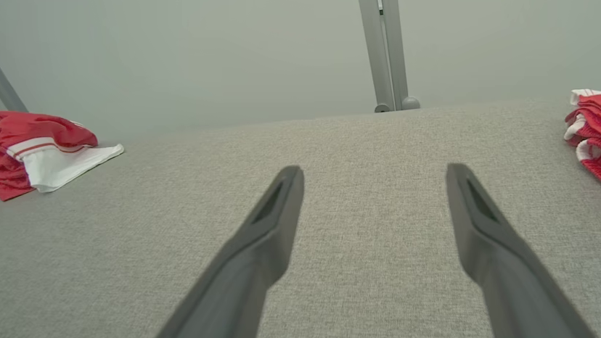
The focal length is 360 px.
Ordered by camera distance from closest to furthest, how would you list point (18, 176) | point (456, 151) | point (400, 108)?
point (456, 151), point (18, 176), point (400, 108)

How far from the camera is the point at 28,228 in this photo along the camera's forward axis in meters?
0.431

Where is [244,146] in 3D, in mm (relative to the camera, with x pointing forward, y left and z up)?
(465, 69, 28)

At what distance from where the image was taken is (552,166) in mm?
277

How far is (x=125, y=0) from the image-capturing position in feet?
2.691

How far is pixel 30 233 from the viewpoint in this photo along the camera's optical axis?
1.379ft

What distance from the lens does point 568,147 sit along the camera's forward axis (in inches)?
11.46

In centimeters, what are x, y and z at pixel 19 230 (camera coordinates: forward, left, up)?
(43.4, 30.1, -6.6)

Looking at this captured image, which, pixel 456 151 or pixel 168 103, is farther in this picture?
pixel 168 103

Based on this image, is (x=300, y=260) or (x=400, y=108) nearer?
(x=300, y=260)

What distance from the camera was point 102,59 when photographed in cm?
92.8

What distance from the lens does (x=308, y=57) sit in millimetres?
773

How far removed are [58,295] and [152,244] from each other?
7.8 centimetres

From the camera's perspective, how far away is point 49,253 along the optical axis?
37.6 centimetres

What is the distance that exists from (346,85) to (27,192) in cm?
56.8

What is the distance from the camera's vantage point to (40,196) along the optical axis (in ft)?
1.631

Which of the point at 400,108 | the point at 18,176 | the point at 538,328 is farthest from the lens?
the point at 400,108

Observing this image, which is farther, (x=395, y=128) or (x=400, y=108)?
(x=400, y=108)

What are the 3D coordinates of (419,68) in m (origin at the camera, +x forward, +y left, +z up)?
(0.723, -0.252, 0.214)

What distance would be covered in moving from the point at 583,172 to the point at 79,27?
3.394ft

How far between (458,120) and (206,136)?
0.342 meters

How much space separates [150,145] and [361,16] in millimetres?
452

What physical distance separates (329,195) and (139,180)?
0.806ft
